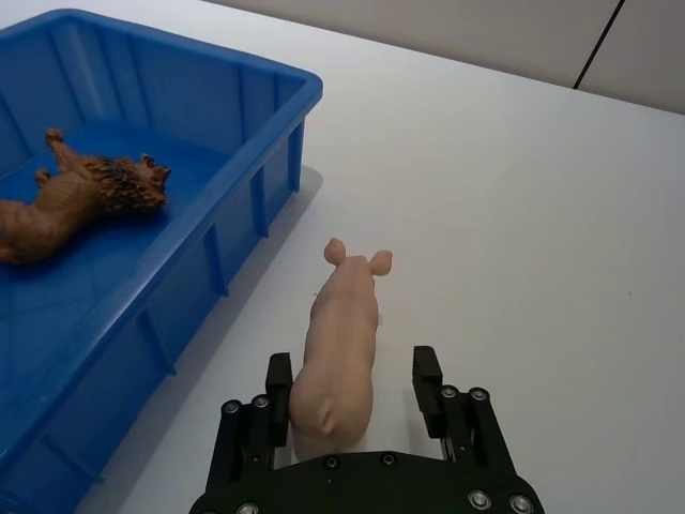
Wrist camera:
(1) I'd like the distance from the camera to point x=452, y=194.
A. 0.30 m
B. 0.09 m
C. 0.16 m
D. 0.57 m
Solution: A
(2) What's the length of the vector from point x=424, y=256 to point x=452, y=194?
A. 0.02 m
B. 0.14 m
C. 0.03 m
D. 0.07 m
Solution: D
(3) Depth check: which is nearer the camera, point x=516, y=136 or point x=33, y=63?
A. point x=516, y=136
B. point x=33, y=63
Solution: B
